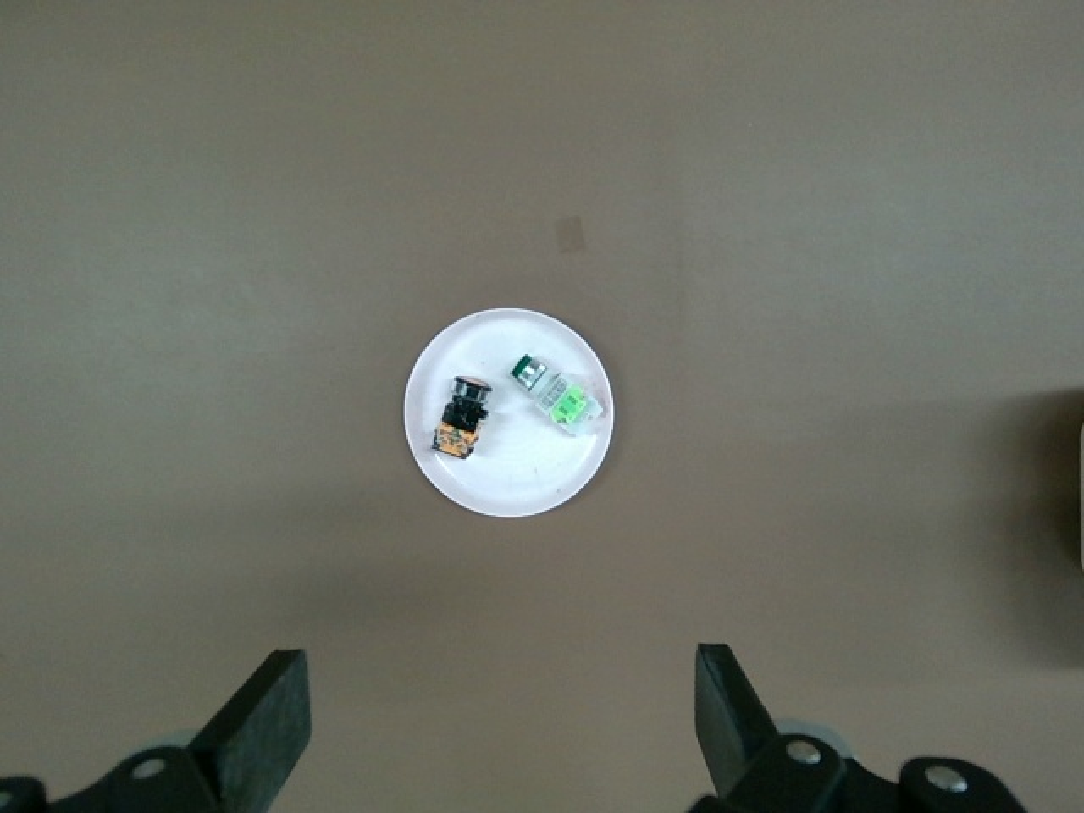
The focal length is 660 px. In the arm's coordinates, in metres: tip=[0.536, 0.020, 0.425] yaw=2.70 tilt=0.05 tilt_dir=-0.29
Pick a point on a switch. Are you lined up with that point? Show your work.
Switch: pixel (461, 420)
Going straight down, the gripper lands at: (559, 437)
Gap right in the image ≈ -0.083 m
Gap up in the image ≈ 0.018 m
Image right, in the arm's axes = (cos(yaw), sin(yaw)) = (cos(2.70), sin(2.70)) = (-0.904, 0.427)
Image up, in the arm's axes = (-sin(yaw), cos(yaw)) = (-0.427, -0.904)
Move = gap right * image right + gap up * image up = -0.083 * (-0.904, 0.427) + 0.018 * (-0.427, -0.904) = (0.067, -0.052) m
New position = tip + move = (0.536, 0.020) + (0.067, -0.052) = (0.603, -0.032) m
Length of the move = sqrt(0.067^2 + (-0.052)^2) = 0.085 m
Lined up (within 0.02 m)? 0.085 >= 0.02, so no
